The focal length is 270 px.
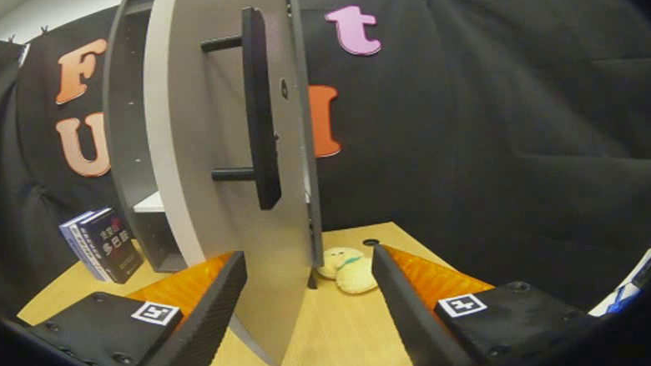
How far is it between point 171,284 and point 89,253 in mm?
730

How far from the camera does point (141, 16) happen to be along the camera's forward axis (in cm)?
42.2

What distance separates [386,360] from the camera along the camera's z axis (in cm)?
38.1

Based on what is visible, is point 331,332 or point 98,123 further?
point 98,123

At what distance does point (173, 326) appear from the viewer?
0.071m

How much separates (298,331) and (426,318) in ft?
1.597

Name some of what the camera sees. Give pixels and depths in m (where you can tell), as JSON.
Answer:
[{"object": "grey cabinet", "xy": [132, 126], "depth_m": 0.495}, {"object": "black bar handle", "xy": [260, 109]}, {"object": "wooden table", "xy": [339, 343]}, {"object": "small yellow plush toy", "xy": [350, 270]}]

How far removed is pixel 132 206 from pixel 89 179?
2.113 feet

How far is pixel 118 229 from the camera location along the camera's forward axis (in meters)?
0.638

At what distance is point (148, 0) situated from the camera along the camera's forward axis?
1.312 feet

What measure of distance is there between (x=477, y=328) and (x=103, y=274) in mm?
884

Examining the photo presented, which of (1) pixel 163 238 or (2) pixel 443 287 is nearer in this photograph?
(2) pixel 443 287

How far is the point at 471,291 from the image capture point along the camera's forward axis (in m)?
0.097

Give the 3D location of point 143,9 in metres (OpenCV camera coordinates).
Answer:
(-0.421, -0.460, 0.402)

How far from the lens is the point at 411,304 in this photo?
0.098 meters

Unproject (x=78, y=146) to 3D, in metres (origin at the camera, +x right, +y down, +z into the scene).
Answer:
(-1.013, -0.147, 0.772)

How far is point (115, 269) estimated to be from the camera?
0.582 m
